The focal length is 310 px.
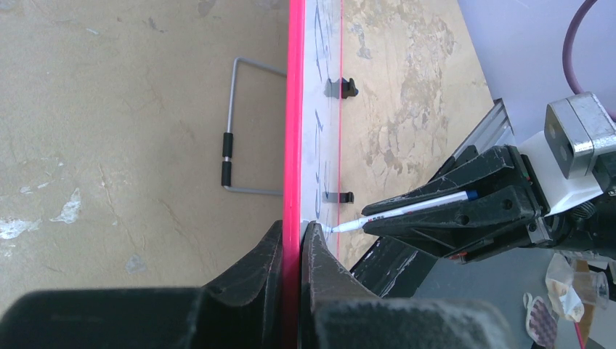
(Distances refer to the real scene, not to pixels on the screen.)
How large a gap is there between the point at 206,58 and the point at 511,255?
2.423ft

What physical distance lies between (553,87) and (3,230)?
890 mm

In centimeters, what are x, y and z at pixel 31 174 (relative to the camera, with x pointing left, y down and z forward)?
(22.5, -0.2, 24.7)

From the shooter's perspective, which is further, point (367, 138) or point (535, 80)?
point (535, 80)

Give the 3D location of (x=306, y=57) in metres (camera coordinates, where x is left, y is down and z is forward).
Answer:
(0.002, -0.047, 0.122)

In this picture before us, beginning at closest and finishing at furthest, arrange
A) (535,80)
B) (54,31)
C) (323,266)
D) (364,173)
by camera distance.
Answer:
(323,266) → (54,31) → (364,173) → (535,80)

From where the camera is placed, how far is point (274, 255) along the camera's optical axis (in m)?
0.10

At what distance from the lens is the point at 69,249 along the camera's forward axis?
0.842 ft

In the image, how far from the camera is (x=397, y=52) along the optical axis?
0.53 meters

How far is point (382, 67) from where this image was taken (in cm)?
50.5

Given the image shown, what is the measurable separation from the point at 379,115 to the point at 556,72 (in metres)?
0.44

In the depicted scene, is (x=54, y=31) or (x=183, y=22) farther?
(x=183, y=22)

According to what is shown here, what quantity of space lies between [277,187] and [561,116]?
273 millimetres

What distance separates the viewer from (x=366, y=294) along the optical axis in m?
0.08

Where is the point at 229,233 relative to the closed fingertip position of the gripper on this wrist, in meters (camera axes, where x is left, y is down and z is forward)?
(0.082, 0.036, 0.187)

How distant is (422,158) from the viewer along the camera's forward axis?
21.69 inches

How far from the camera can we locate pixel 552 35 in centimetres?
60.9

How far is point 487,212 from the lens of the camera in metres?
0.22

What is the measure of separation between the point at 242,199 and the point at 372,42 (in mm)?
330

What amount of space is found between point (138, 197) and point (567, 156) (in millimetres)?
337

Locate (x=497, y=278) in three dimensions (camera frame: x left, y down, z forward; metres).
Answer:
(-0.391, 0.215, 0.655)

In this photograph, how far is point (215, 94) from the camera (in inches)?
13.39

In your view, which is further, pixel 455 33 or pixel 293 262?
pixel 455 33

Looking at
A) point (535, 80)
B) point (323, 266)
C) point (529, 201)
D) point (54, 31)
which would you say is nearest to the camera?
point (323, 266)

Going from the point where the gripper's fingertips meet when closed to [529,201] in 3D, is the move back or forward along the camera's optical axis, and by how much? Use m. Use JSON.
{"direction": "forward", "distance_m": 0.064}

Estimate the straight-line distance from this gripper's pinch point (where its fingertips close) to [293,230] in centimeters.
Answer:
4.1

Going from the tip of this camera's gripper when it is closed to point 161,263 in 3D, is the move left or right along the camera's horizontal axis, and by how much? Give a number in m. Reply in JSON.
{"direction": "left", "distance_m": 0.136}
